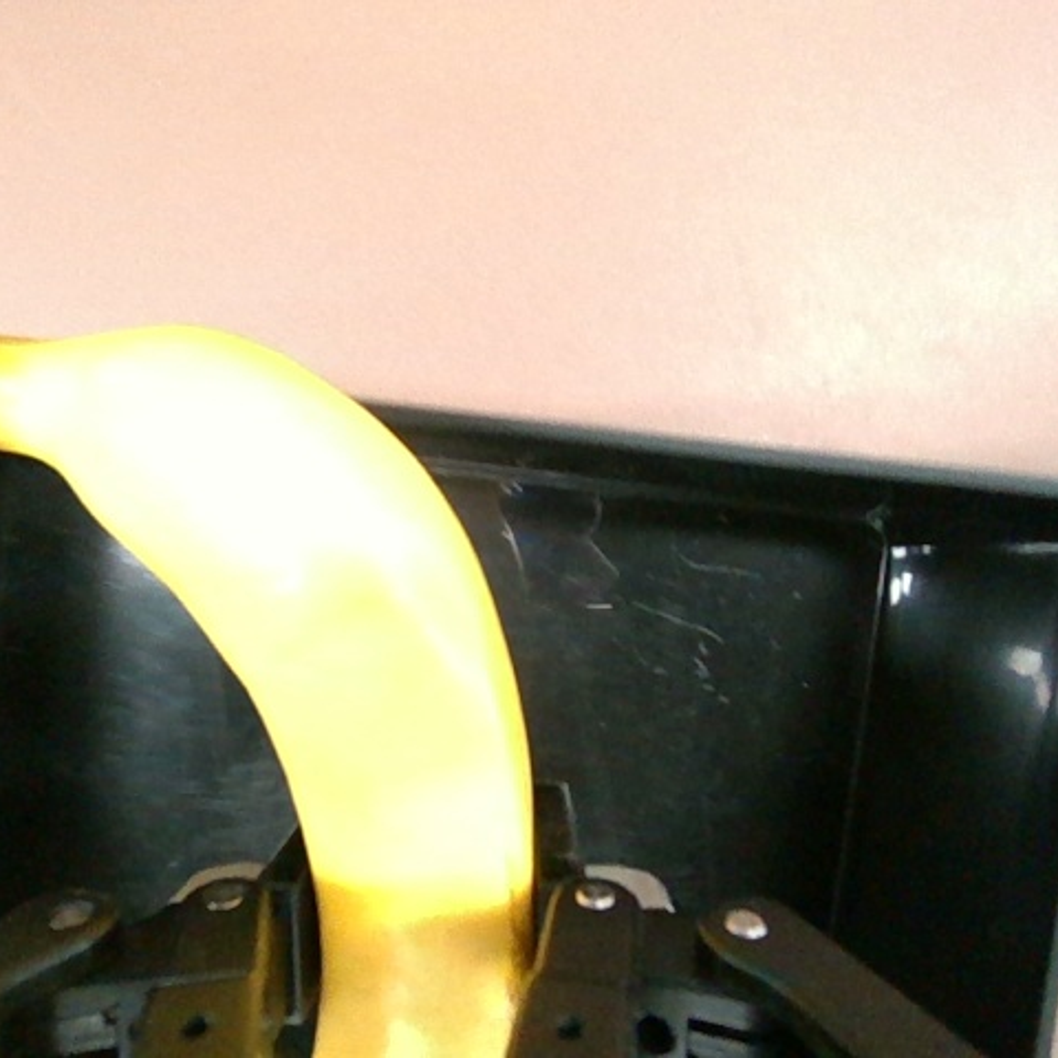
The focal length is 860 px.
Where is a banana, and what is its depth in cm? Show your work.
Position in the image: (336, 596)
Edges: (94, 336), (513, 981)
Size in pixels = √((513 − 94)² + (981 − 336)²) = 769 px
Real size ≈ 10.2 cm
Depth = focal length × real size ÷ size in pixels = 860 × 10.2 ÷ 769 = 11.4 cm
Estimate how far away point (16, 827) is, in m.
0.298
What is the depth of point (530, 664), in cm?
28.5
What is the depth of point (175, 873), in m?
0.296
